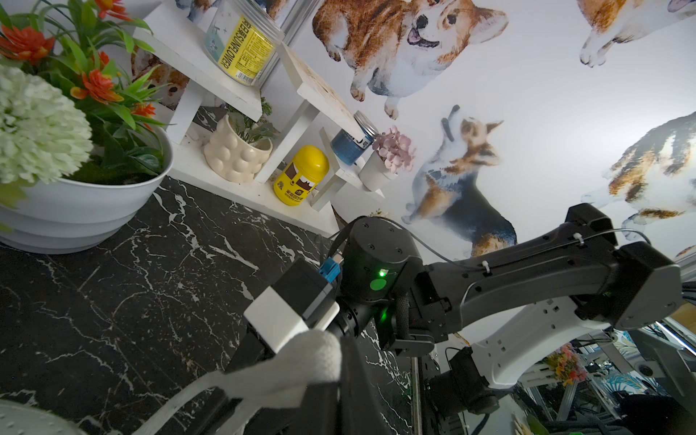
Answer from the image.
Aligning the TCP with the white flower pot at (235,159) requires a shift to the left.
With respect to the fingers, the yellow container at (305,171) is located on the left.
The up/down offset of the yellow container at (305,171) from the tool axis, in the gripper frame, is 6 cm down.
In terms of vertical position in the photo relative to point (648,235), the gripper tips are further down.
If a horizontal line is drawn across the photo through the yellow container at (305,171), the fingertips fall below it.
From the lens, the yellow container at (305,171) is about 48 cm away.
